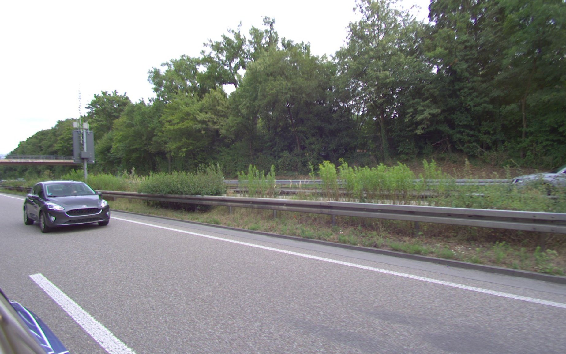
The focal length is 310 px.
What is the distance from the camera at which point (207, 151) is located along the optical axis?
43576mm

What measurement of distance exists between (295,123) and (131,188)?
19518 millimetres

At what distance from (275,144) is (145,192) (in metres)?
22.1

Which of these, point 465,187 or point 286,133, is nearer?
point 465,187

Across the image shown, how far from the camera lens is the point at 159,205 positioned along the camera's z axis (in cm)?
1371

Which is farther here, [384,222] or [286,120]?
[286,120]

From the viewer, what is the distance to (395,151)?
87.7 feet

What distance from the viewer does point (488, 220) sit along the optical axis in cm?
521

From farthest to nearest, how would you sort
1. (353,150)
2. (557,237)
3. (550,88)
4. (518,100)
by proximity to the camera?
1. (353,150)
2. (518,100)
3. (550,88)
4. (557,237)

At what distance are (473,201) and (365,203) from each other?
7.00 ft

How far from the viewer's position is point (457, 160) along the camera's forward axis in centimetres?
2193

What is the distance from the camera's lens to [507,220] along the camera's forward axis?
5.06 metres

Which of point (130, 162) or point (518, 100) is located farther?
point (130, 162)

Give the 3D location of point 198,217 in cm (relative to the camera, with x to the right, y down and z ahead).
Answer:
(-288, 133, 1037)

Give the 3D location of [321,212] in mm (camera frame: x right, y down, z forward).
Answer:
(926, 832, 7375)

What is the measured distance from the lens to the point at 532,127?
751 inches

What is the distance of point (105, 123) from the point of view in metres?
72.2

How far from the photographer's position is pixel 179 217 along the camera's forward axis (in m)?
10.9

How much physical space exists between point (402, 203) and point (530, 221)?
241 centimetres

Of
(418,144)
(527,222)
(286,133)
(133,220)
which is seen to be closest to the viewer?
(527,222)

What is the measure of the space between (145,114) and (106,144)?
73.8 ft

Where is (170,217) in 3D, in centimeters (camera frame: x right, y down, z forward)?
(-414, 143, 1115)

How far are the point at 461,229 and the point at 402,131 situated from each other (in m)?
20.4
